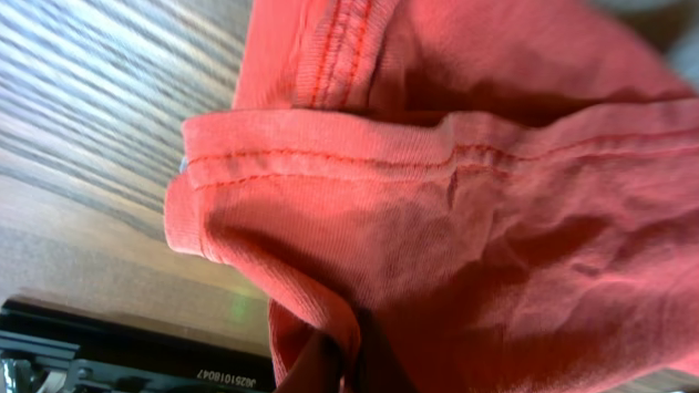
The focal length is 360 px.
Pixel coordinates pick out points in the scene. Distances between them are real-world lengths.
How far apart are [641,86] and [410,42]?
85 millimetres

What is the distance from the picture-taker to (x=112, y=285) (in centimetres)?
21.6

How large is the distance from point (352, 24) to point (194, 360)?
26.2 cm

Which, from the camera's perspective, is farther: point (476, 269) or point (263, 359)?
point (263, 359)

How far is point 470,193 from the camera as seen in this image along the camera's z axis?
0.14 m

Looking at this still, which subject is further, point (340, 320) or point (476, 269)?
point (476, 269)

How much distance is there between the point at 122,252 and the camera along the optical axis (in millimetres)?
195

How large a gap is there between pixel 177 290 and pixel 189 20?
6.54 inches

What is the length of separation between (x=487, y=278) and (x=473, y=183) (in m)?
0.04

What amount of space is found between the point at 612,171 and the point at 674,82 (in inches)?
1.41

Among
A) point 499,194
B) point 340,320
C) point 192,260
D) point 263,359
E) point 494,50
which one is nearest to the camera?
point 340,320

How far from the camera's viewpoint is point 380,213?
132 mm

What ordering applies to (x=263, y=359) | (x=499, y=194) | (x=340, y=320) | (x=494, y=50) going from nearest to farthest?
(x=340, y=320) < (x=494, y=50) < (x=499, y=194) < (x=263, y=359)

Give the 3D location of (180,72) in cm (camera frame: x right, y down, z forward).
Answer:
(-5.9, -4.3, 12.5)

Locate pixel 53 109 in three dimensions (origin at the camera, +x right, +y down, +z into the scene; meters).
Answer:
(-0.111, -0.033, 0.134)

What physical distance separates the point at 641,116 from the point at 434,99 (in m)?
0.08

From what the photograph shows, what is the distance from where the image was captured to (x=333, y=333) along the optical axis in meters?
0.08

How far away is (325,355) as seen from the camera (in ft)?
0.22

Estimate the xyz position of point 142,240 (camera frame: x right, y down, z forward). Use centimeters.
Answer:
(-10.8, 2.3, 18.8)

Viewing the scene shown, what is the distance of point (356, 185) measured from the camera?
0.13 m

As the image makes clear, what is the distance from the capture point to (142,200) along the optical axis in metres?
0.17

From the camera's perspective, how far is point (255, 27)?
111 millimetres

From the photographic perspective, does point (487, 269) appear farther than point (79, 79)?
Yes
